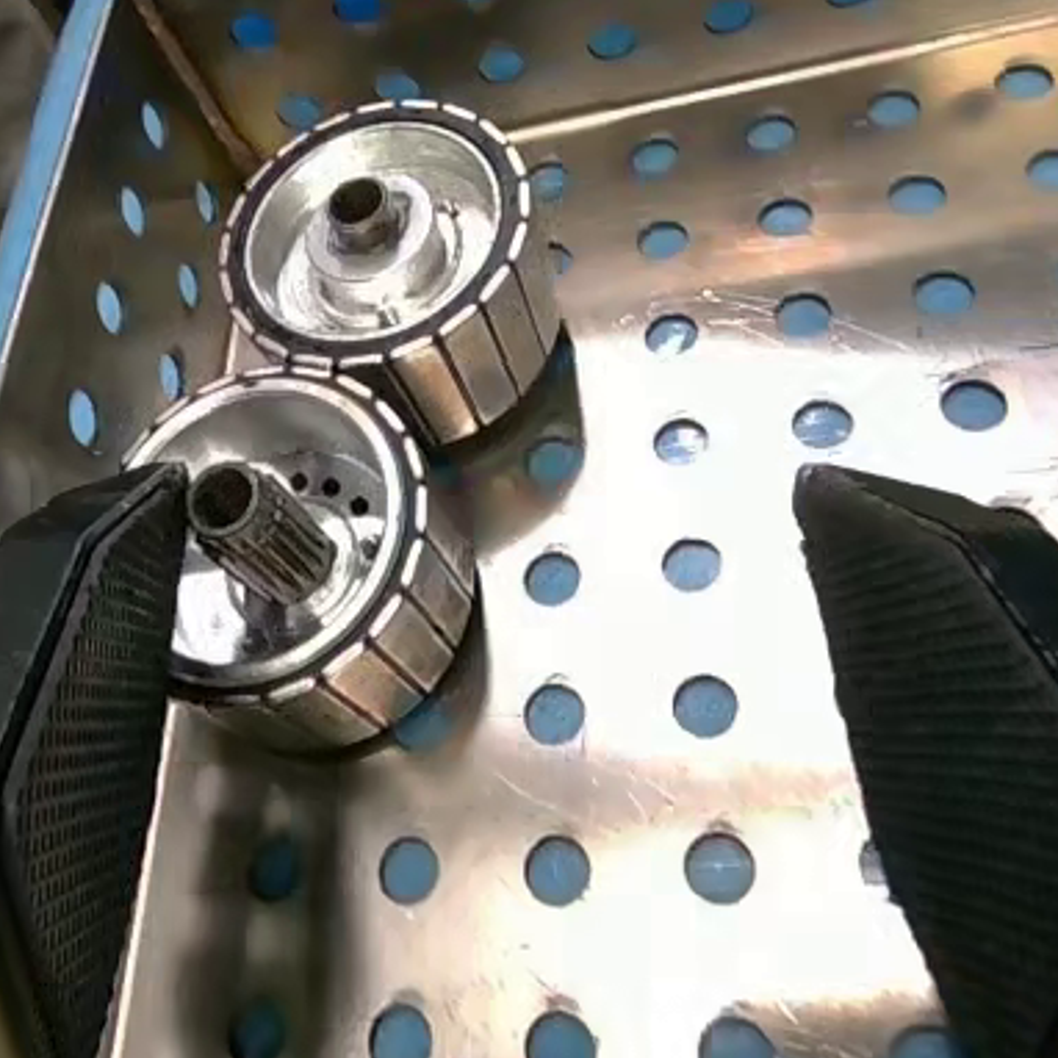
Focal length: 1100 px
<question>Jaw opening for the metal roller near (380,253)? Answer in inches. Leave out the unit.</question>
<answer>1.6</answer>
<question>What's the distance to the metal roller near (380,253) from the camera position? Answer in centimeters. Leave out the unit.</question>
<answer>11.9</answer>
